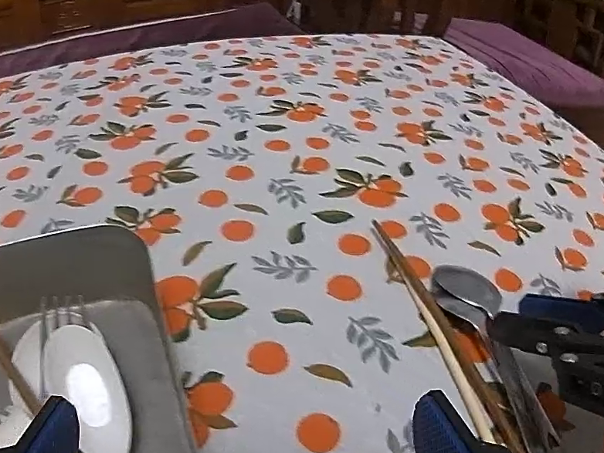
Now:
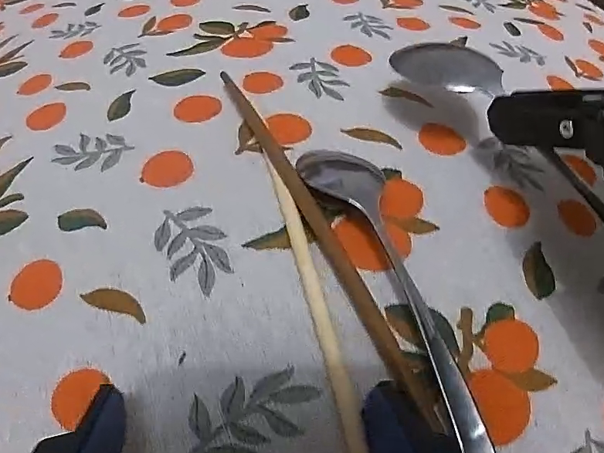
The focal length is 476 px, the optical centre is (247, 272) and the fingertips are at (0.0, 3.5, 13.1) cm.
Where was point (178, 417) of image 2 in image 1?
[379, 440]
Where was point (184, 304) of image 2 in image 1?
[373, 377]
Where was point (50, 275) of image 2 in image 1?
[278, 352]
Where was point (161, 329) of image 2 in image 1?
[363, 391]
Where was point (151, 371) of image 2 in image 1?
[360, 415]
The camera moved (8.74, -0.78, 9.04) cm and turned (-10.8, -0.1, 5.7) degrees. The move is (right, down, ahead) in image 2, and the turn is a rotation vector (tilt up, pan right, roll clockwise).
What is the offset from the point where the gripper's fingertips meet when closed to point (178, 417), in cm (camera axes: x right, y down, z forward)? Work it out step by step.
In image 1: (379, 440)
Lens distortion: too large to triangulate
Depth by eye ≈ 12.7 cm
Right of the camera = (x - centre x) · depth / focal length = (178 - 247) · 12.7 / 476 = -1.8 cm
Down from the camera = (y - centre y) · depth / focal length = (417 - 272) · 12.7 / 476 = 3.9 cm
Offset = (right, down, depth) - fingertips = (-1.8, 3.9, 12.7) - (0.0, 3.5, 13.1) = (-1.8, 0.4, -0.4) cm
Between the fingers? yes
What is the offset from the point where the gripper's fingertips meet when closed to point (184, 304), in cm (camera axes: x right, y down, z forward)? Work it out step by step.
In image 1: (373, 377)
Lens distortion: small
Without the rotation = (373, 377) rotated by (10.8, 0.1, -5.7) degrees = (376, 273)
Disparity in x = 376 - 184 = 192 px
Pixels from centre = 376 - 247 = 129 px
Depth = (focal length · move right - pixels from centre · move ahead) / disparity = (476 · 8.74 - 129 · 9.04) / 192 = (4160.24 - 1166.16) / 192 = 2994.08 / 192 = 15.6 cm
Right of the camera = (x - centre x) · depth / focal length = (184 - 247) · 15.6 / 476 = -2.1 cm
Down from the camera = (y - centre y) · depth / focal length = (304 - 272) · 15.6 / 476 = 1.0 cm
Offset = (right, down, depth) - fingertips = (-2.1, 1.0, 15.6) - (0.0, 3.5, 13.1) = (-2.1, -2.5, 2.5) cm
Between the fingers? no
